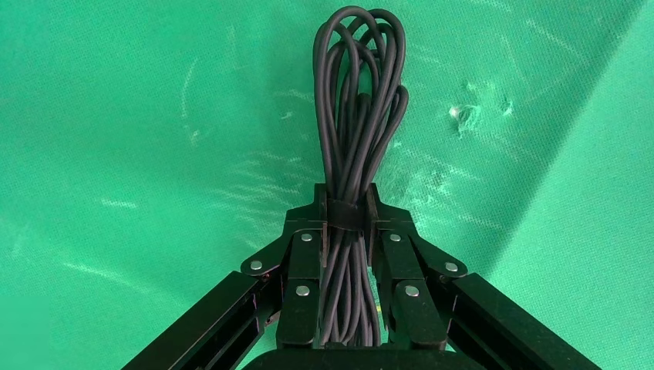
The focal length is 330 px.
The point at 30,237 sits 17 centimetres from the camera.
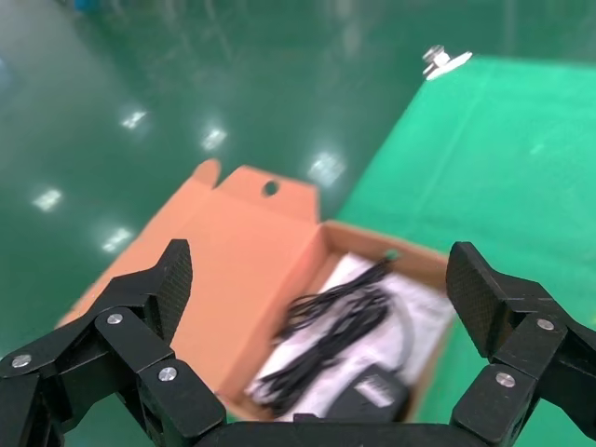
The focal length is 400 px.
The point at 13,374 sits 9 centimetres from the camera.
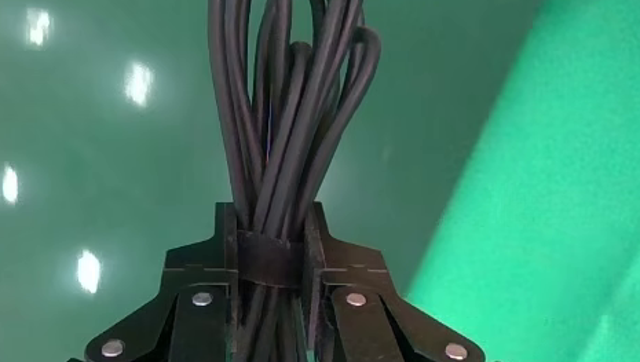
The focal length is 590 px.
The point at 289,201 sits 15 centimetres from the camera.
